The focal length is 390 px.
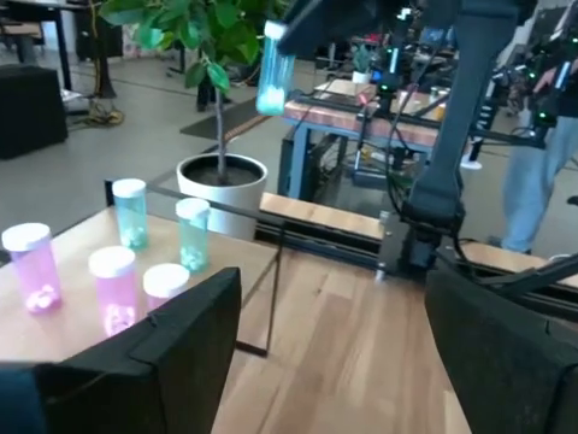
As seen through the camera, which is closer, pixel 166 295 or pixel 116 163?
pixel 166 295

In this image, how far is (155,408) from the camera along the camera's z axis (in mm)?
57

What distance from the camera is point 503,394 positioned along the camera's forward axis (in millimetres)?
72

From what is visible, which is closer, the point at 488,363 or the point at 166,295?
the point at 488,363

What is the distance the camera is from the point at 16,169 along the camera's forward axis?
109.38 inches

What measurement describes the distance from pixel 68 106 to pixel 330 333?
405.3cm

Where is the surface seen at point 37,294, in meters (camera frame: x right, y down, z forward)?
(-0.179, 0.056, 0.285)

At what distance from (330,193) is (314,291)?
74.72 inches

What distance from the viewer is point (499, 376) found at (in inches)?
2.87

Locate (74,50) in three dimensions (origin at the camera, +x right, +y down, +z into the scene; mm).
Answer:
(-2404, -1869, 4458)

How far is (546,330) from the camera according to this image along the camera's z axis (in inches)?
2.69

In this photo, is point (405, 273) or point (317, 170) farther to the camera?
point (317, 170)

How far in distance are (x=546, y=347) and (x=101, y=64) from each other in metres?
5.00

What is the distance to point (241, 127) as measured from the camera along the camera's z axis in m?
3.83

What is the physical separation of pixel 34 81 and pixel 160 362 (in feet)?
11.52

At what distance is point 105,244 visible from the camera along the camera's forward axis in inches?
14.53

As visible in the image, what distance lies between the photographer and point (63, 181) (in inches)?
105.60
